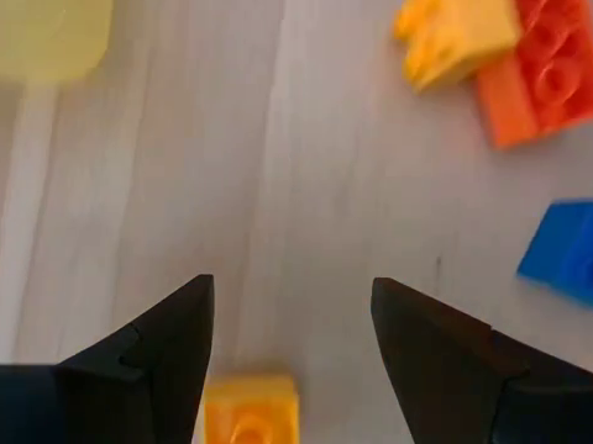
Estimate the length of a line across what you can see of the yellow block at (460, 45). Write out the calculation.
True size: about 3.8 cm
Endpoints: (403, 45), (515, 45)
Apparent size = 515 - 403 = 112 px
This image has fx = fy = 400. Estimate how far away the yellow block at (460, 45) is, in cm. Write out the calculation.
Depth = focal length * true size / apparent size = 400 * 3.8 / 112 = 13.6 cm
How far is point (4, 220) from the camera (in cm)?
15.1
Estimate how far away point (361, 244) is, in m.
0.154
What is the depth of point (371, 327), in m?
0.154
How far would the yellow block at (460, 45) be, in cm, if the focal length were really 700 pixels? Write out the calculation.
Depth = focal length * true size / apparent size = 700 * 3.8 / 112 = 23.8 cm
